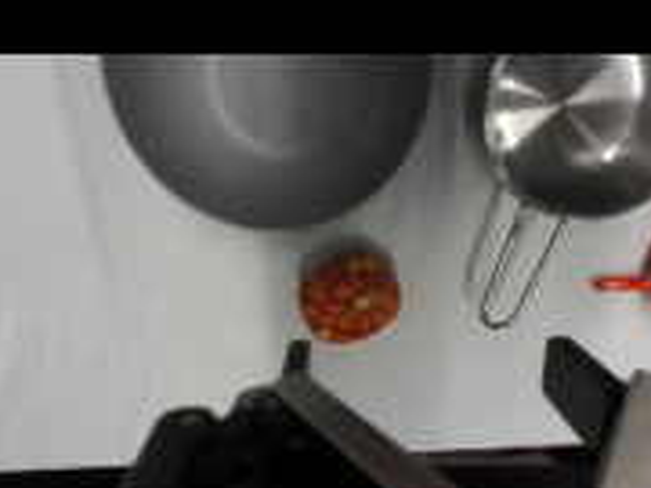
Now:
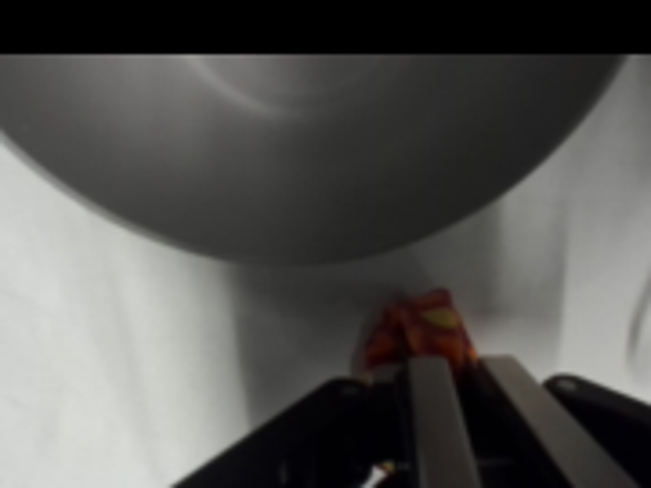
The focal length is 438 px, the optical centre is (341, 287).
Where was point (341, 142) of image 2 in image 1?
[301, 167]
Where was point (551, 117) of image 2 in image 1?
[385, 170]
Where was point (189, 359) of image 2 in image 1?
[218, 278]
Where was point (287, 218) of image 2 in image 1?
[270, 208]
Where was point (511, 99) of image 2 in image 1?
[377, 155]
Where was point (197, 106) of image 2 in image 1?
[228, 146]
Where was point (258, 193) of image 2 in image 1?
[257, 194]
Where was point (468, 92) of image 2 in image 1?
[363, 146]
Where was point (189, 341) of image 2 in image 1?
[219, 268]
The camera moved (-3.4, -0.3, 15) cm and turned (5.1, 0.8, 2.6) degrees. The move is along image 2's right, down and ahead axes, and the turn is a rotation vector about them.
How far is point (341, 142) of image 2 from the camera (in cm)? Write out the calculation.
Same point in image 1: (301, 167)
Lens distortion: small
Without the rotation = (301, 167) rotated by (-5.1, -0.8, -2.6) degrees = (291, 210)
Shift in y = 210 - 142 = 68 px
Pixels from centre = 210 - 287 = -77 px
Depth = (focal length · move down - pixels from centre · move ahead) / shift = (438 · (-0.3) - (-77) · 15) / 68 = (-131.4 - (-1155)) / 68 = 1023.6 / 68 = 15.1 cm
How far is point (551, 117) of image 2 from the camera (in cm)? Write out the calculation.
Same point in image 1: (385, 170)
Lens distortion: small
Without the rotation = (385, 170) rotated by (-5.1, -0.8, -2.6) degrees = (374, 209)
Shift in x = 374 - 551 = -177 px
Pixels from centre = 374 - 341 = 33 px
Depth = (focal length · move right - pixels from centre · move ahead) / shift = (438 · (-3.4) - 33 · 15) / (-177) = (-1489.2 - 495) / (-177) = -1984.2 / (-177) = 11.2 cm
